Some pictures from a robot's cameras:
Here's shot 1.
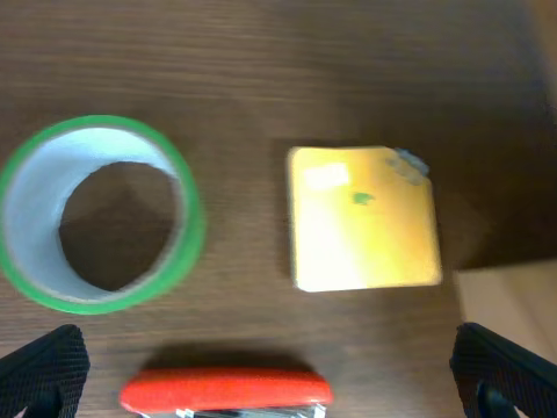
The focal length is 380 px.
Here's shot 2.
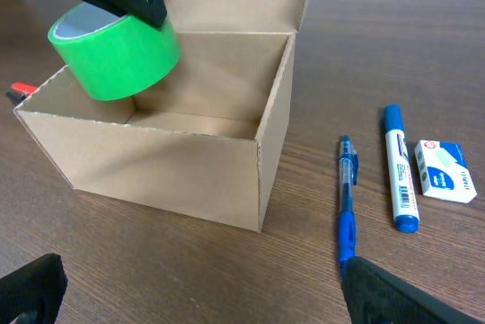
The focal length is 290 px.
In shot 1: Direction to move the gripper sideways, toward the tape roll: left.
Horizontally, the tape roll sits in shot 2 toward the left.
